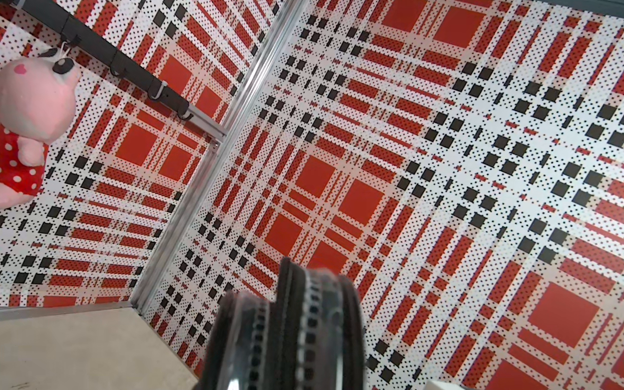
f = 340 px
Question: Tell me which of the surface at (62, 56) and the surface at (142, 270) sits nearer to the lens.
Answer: The surface at (62, 56).

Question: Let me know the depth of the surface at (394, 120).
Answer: Roughly 729mm.

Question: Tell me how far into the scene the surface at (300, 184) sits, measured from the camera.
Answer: Roughly 765mm.

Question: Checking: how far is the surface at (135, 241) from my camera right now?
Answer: Roughly 751mm.

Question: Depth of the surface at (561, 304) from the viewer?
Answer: Roughly 591mm.

